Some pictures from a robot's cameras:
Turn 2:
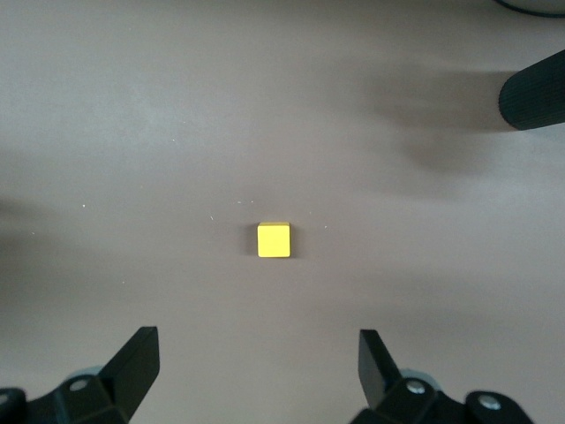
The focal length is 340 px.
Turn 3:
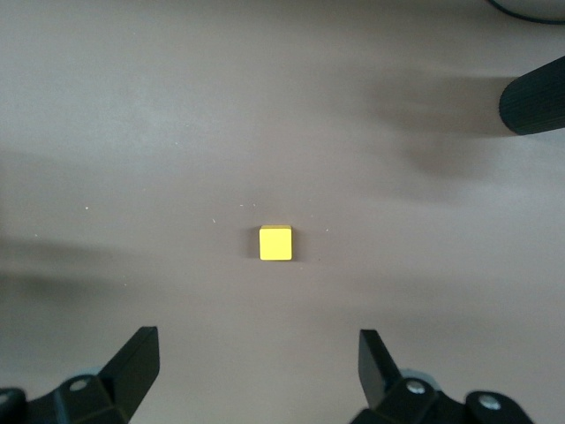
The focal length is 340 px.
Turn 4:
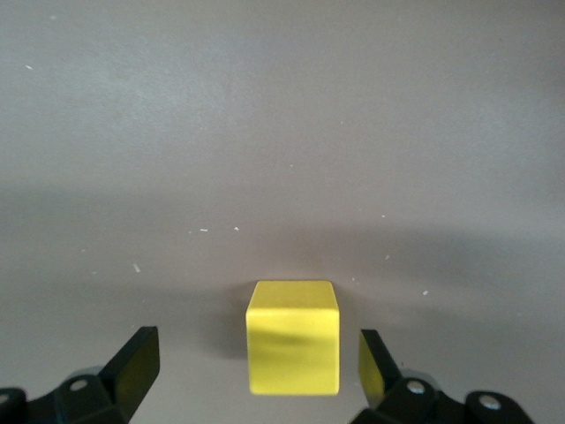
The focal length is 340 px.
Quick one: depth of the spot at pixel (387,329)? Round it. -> Around 0.23 m.
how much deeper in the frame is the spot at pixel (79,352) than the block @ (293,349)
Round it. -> Close to 0.06 m.
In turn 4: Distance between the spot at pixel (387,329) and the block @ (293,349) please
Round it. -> About 0.08 m, straight-line.
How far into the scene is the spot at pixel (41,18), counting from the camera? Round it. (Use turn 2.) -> Somewhere near 0.55 m.
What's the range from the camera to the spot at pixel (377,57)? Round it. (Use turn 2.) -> Estimated at 0.55 m.
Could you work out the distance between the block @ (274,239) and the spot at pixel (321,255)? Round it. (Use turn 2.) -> approx 0.10 m
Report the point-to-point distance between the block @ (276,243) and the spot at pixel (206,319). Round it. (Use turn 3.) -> Straight line: 0.20 m.
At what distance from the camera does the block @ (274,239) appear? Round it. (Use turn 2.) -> 0.54 m, roughly.
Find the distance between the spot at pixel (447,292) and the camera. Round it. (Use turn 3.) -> It's roughly 0.59 m from the lens.
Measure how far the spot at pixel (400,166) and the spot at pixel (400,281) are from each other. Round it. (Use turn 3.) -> About 0.20 m.
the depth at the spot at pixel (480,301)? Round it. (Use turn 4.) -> It's about 0.22 m away.
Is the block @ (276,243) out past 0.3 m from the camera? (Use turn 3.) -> yes
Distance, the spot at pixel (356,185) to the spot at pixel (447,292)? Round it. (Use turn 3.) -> Roughly 0.25 m.
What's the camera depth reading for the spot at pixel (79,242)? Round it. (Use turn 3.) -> Its depth is about 0.59 m.
